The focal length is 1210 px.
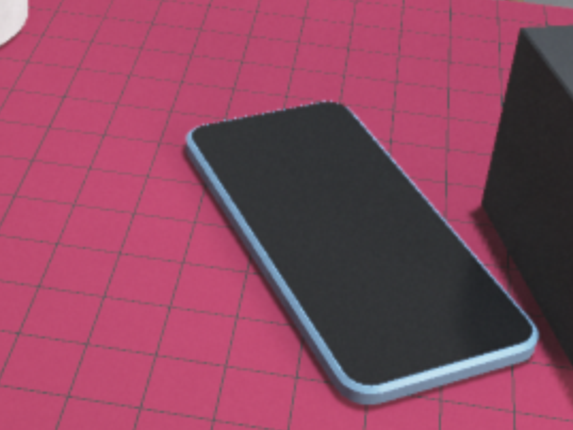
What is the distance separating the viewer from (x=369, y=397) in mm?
391

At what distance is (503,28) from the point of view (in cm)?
59.1

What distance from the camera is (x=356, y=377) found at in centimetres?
39.2

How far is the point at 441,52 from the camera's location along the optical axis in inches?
22.43

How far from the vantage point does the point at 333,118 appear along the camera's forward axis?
0.505 meters
